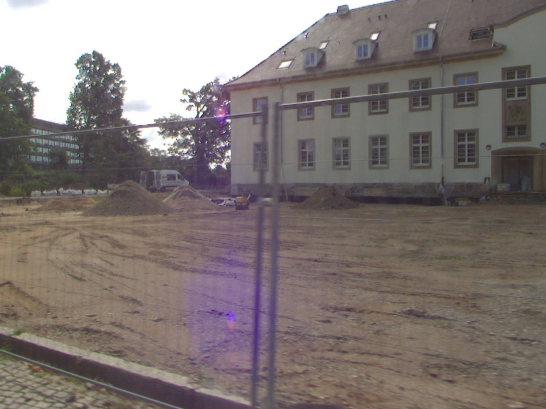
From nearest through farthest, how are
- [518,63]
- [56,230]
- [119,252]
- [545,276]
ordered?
[545,276]
[119,252]
[56,230]
[518,63]

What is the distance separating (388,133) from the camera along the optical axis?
3744 centimetres

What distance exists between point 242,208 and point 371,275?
2120 cm

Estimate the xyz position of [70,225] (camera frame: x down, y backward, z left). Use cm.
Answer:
(90, -2042, 870)

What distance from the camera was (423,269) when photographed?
430 inches

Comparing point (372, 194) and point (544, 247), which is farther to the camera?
point (372, 194)

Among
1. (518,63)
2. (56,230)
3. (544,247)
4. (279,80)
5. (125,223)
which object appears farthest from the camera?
(279,80)

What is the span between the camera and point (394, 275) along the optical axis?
9.93 meters

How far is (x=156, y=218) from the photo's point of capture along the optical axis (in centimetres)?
2443

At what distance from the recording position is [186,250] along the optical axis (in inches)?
543

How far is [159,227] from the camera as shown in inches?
800

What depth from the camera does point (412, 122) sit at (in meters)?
36.6

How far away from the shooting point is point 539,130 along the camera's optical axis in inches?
1300

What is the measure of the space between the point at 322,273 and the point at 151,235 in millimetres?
8455

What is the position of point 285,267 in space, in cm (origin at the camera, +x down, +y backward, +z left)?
(133, -1096, -24)

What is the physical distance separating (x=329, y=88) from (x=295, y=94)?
3.02 m

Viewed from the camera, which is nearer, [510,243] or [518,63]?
[510,243]

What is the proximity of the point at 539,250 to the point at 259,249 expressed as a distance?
7.26m

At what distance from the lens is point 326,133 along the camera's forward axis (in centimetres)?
3970

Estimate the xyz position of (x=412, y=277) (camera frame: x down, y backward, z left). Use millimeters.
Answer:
(1336, -9790, -2610)

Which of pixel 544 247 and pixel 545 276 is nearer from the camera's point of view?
pixel 545 276

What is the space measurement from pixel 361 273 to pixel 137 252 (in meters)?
6.18

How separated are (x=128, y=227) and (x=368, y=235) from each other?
376 inches
